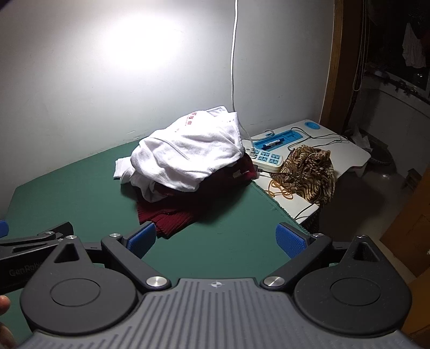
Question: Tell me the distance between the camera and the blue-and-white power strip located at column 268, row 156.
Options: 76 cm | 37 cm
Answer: 76 cm

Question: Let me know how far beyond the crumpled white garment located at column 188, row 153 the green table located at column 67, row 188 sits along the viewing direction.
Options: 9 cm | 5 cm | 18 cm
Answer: 9 cm

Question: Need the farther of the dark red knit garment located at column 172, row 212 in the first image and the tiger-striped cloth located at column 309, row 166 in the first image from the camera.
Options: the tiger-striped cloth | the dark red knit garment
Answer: the tiger-striped cloth

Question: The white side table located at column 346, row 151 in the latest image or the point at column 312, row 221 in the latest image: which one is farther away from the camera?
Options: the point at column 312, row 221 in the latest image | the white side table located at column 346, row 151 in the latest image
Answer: the white side table located at column 346, row 151 in the latest image

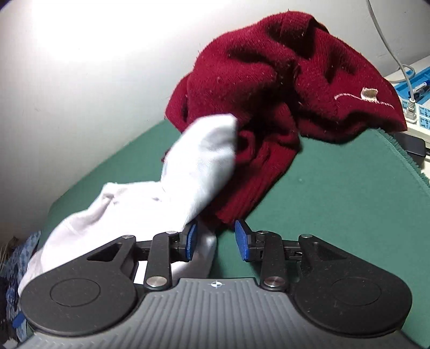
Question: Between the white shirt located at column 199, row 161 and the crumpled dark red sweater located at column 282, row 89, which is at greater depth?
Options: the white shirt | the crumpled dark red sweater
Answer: the crumpled dark red sweater

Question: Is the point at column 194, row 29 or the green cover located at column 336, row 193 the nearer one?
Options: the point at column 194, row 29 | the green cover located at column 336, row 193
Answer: the green cover located at column 336, row 193

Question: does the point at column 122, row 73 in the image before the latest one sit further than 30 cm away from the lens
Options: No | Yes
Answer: Yes

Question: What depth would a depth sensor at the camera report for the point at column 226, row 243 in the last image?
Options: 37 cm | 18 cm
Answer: 18 cm

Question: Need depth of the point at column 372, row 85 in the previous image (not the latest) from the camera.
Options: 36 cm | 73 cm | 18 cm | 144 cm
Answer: 144 cm

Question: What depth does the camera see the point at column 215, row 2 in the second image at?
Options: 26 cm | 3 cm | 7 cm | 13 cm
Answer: 26 cm

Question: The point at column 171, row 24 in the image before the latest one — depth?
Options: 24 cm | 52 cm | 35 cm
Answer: 52 cm

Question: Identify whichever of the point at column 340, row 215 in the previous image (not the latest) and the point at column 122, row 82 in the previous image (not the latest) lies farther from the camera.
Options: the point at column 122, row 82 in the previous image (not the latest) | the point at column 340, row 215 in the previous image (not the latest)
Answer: the point at column 340, row 215 in the previous image (not the latest)

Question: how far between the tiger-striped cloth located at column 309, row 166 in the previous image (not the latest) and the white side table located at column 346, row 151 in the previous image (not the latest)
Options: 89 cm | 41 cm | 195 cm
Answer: 41 cm

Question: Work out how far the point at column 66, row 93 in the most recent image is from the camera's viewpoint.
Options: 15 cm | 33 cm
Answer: 33 cm

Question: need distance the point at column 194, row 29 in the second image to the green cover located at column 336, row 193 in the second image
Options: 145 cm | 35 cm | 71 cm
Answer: 35 cm

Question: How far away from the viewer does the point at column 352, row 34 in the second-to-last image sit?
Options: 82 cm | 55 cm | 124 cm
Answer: 82 cm

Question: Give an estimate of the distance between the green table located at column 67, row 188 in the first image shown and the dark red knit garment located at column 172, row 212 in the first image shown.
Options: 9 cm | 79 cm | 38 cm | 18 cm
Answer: 38 cm

